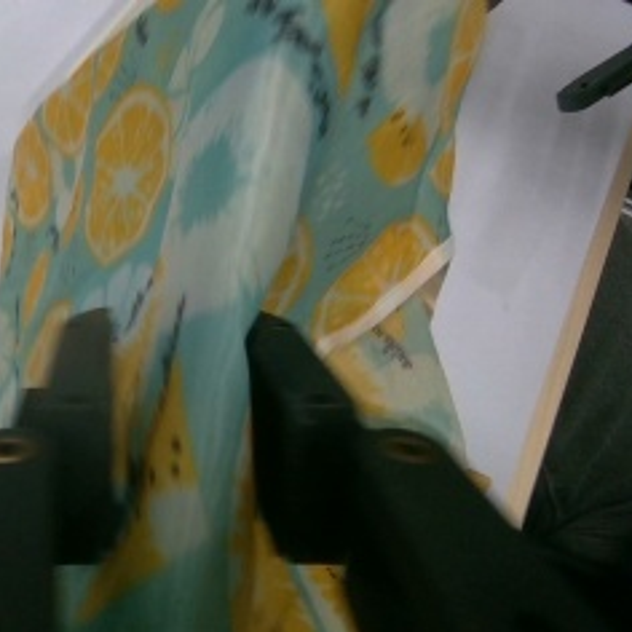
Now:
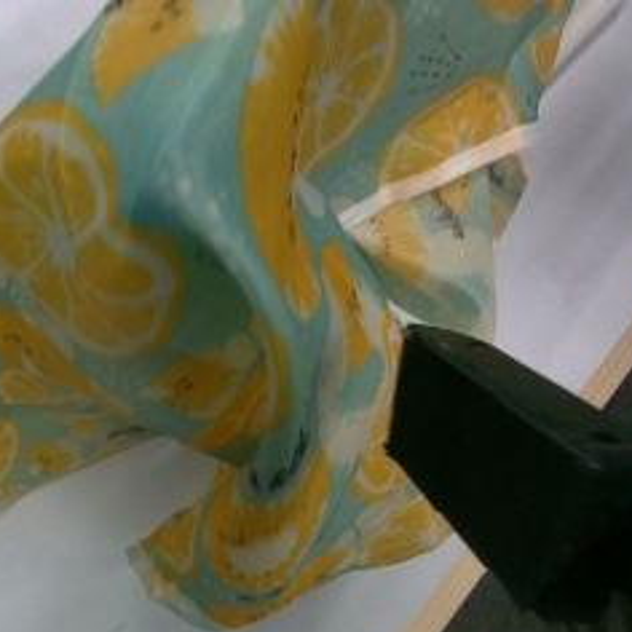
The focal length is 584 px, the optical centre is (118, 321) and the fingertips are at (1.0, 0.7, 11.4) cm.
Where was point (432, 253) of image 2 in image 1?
[385, 390]
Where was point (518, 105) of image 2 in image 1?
[431, 229]
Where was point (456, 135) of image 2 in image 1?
[381, 277]
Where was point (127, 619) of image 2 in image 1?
out of view
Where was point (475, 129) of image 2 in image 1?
[397, 266]
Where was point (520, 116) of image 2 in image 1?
[435, 238]
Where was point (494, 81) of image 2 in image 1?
[405, 221]
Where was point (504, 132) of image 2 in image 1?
[424, 258]
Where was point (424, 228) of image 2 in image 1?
[371, 364]
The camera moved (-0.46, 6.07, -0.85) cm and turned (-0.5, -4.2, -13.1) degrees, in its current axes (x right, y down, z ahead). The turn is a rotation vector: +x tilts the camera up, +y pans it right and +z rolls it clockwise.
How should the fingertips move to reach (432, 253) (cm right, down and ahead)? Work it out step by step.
In image 1: (385, 390)
Lens distortion: small
With the camera's turn undone = (385, 390) rotated by (0.5, 4.2, 13.1) degrees = (415, 453)
Parallax in y = 453 - 253 = 200 px
Pixels from centre = 453 - 321 = 132 px
Depth = (focal length × move down - pixels from centre × move ahead) / parallax = (584 × 6.07 - 132 × (-0.85)) / 200 = (3544.88 - (-112.2)) / 200 = 3657.08 / 200 = 18.3 cm
Right of the camera = (x - centre x) × depth / focal length = (432 - 118) × 18.3 / 584 = 9.8 cm
Down from the camera = (y - centre y) × depth / focal length = (253 - 321) × 18.3 / 584 = -2.1 cm
From the fingertips = (right, down, depth) - fingertips = (9.8, -2.1, 18.3) - (1.0, 0.7, 11.4) = (8.8, -2.8, 6.9) cm
Between the fingers? no
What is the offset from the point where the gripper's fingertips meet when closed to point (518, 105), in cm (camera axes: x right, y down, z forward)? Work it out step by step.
In image 1: (431, 229)
Lens distortion: small
With the camera's turn undone = (431, 229) rotated by (0.5, 4.2, 13.1) degrees = (503, 301)
Parallax in y = 301 - 105 = 196 px
Pixels from centre = 301 - 321 = -20 px
Depth = (focal length × move down - pixels from centre × move ahead) / parallax = (584 × 6.07 - (-20) × (-0.85)) / 196 = (3544.88 - 17) / 196 = 3527.88 / 196 = 18.0 cm
Right of the camera ≈ 12.5 cm
Down from the camera ≈ -6.8 cm
From the fingertips = (right, down, depth) - fingertips = (12.5, -6.8, 18.0) - (1.0, 0.7, 11.4) = (11.5, -7.5, 6.6) cm
Between the fingers? no
